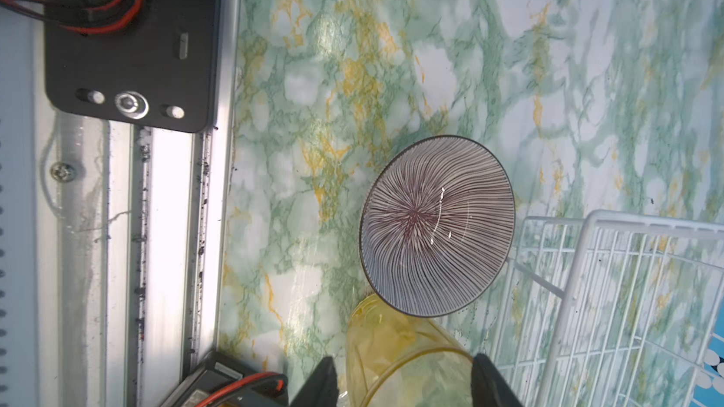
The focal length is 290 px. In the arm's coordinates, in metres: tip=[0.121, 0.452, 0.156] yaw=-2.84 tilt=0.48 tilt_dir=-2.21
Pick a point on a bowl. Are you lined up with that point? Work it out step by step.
Bowl: pixel (437, 225)
Going straight down, the gripper lands at: (328, 242)
Offset right in the picture ≈ 0.083 m
Offset up in the picture ≈ 0.009 m
Picture right, in the arm's axes = (cos(yaw), sin(yaw)) = (cos(-2.84), sin(-2.84)) = (-0.955, -0.297)
Picture up, in the arm's axes = (-sin(yaw), cos(yaw)) = (0.297, -0.955)
Move = offset right · picture right + offset up · picture up = 0.083 · (-0.955, -0.297) + 0.009 · (0.297, -0.955) = (-0.077, -0.033) m
Target = tip + move = (0.121, 0.452) + (-0.077, -0.033) = (0.044, 0.419) m
Distance to move = √((-0.077)² + (-0.033)²) = 0.084 m
Lined up (within 0.02 m)? 0.084 ≥ 0.02, so no
